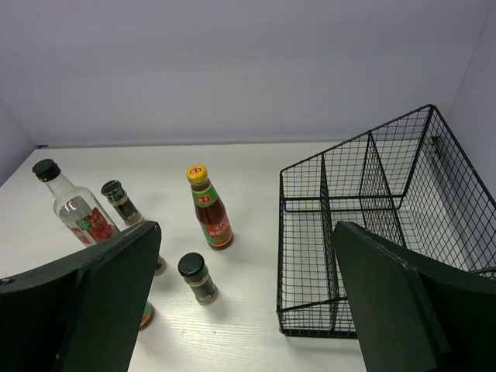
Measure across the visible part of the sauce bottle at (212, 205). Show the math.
Physical span ≈ 4.7 cm
Edge pixels: (195, 211), (222, 202)
Apparent span = √((222 − 195)² + (211 − 202)²) = 28 px
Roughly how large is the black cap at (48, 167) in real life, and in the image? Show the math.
Physical span ≈ 3.1 cm
Edge pixels: (38, 176), (55, 162)
Apparent span = √((55 − 38)² + (176 − 162)²) = 22 px
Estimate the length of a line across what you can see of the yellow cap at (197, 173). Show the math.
Physical span ≈ 3.2 cm
Edge pixels: (186, 173), (207, 173)
Apparent span = 207 − 186 = 21 px
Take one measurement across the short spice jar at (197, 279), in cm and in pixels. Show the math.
Physical span ≈ 3.4 cm
Edge pixels: (187, 284), (208, 274)
Apparent span = √((208 − 187)² + (284 − 274)²) = 23 px
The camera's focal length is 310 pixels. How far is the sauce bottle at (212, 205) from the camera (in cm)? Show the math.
Distance from the camera = focal length × physical span / apparent span = 310 × 4.7 / 28 = 52.0 cm
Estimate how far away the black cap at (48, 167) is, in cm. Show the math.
Distance from the camera = focal length × physical span / apparent span = 310 × 3.1 / 22 = 43.7 cm
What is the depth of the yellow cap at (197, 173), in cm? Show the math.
Distance from the camera = focal length × physical span / apparent span = 310 × 3.2 / 21 = 47.2 cm
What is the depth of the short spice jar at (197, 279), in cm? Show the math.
Distance from the camera = focal length × physical span / apparent span = 310 × 3.4 / 23 = 45.8 cm
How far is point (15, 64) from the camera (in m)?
0.781
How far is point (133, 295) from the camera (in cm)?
11.9
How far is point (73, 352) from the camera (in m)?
0.078
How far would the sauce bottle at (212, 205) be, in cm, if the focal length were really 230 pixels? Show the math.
Distance from the camera = focal length × physical span / apparent span = 230 × 4.7 / 28 = 38.6 cm
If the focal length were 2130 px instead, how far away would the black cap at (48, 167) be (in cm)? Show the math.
Distance from the camera = focal length × physical span / apparent span = 2130 × 3.1 / 22 = 300.1 cm
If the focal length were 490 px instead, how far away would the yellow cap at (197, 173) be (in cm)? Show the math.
Distance from the camera = focal length × physical span / apparent span = 490 × 3.2 / 21 = 74.7 cm
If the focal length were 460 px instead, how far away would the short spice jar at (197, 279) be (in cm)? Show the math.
Distance from the camera = focal length × physical span / apparent span = 460 × 3.4 / 23 = 68.0 cm
